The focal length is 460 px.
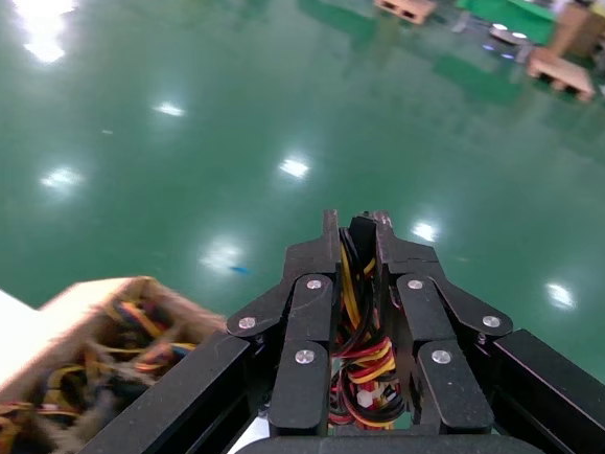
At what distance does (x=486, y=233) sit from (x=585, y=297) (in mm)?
343

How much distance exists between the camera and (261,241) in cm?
110.3

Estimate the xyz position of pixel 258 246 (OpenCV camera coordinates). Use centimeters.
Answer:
(-10.3, 4.6, 108.9)

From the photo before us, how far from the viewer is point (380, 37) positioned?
245.0 cm

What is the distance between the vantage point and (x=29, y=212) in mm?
968

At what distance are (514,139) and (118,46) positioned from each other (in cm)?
165.0

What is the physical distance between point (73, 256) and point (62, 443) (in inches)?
21.23

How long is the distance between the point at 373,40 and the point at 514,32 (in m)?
1.480

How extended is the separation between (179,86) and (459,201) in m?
0.995

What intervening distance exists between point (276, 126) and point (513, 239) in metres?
0.848

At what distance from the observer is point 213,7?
205.8 centimetres

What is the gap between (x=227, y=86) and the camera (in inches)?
62.57

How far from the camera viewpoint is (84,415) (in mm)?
478

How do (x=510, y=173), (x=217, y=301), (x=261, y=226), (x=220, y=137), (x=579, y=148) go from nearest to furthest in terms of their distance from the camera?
(x=217, y=301) → (x=261, y=226) → (x=220, y=137) → (x=510, y=173) → (x=579, y=148)

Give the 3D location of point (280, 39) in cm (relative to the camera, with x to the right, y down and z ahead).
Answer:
(-9.6, -83.5, 202.3)

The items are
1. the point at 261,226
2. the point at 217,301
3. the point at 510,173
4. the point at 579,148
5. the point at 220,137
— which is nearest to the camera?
the point at 217,301

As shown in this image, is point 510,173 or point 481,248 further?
point 510,173

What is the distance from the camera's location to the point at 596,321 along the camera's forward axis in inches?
49.42

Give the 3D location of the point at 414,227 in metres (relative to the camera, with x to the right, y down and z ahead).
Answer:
(0.327, 0.001, 1.319)

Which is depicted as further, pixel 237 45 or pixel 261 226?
pixel 237 45

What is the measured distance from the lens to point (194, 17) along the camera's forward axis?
1921 millimetres

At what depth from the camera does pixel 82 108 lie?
1.264 meters

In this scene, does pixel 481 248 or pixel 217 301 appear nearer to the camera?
pixel 217 301
